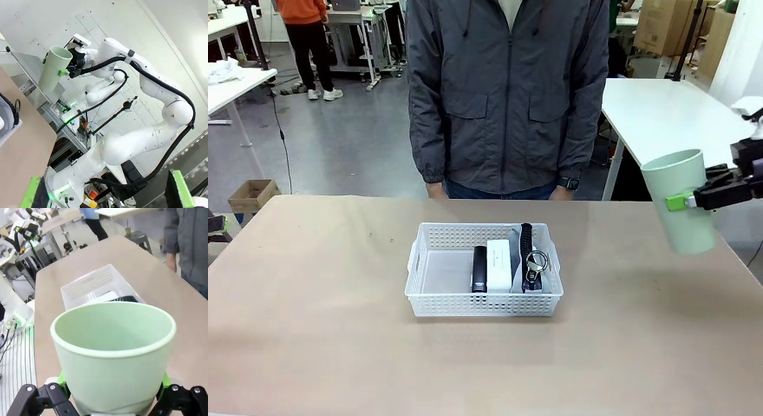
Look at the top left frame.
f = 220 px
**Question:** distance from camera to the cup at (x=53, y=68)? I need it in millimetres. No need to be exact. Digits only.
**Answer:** 744

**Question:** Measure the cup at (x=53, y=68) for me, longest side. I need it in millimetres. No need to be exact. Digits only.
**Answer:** 178

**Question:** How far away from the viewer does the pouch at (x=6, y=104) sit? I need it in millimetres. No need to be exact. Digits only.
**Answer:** 562

